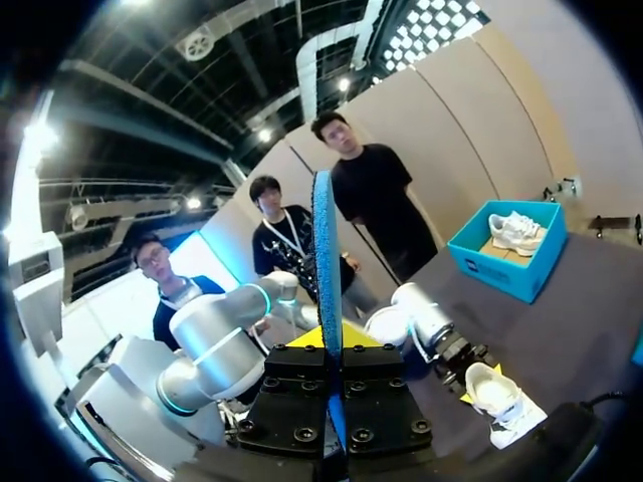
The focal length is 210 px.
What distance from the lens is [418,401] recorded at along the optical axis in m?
0.423

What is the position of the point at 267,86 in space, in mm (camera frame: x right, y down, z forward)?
(-1630, -3830, 3802)

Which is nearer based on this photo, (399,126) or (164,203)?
(399,126)

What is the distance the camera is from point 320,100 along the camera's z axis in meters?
4.984

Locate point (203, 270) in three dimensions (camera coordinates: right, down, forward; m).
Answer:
(-1.165, 0.209, 1.595)

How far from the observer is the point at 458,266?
770mm

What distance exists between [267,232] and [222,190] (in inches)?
221.34

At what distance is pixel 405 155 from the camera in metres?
1.692

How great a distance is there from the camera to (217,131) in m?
4.201

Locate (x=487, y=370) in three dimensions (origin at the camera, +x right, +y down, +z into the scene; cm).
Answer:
(30.9, 25.1, 29.3)

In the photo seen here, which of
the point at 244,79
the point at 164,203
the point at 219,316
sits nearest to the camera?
the point at 219,316

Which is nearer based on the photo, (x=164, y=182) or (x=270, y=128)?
(x=164, y=182)

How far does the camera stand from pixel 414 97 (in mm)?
1473

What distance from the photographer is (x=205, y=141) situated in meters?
4.177

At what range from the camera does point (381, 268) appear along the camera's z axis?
1742 millimetres

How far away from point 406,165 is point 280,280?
159.0 cm

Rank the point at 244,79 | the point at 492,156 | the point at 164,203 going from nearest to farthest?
the point at 492,156, the point at 244,79, the point at 164,203

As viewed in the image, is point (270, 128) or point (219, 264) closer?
point (219, 264)

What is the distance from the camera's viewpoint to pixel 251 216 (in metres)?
1.826

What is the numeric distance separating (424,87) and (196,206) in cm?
647.7

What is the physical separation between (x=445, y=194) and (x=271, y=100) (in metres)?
5.011

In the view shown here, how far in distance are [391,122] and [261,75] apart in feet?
12.714

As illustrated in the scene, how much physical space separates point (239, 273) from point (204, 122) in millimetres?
4201
